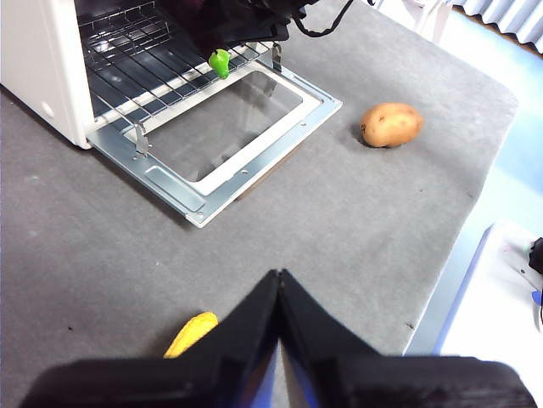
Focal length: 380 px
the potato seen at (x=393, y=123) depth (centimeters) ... 53.7
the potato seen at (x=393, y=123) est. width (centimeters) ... 6.1
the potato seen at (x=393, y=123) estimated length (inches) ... 3.5
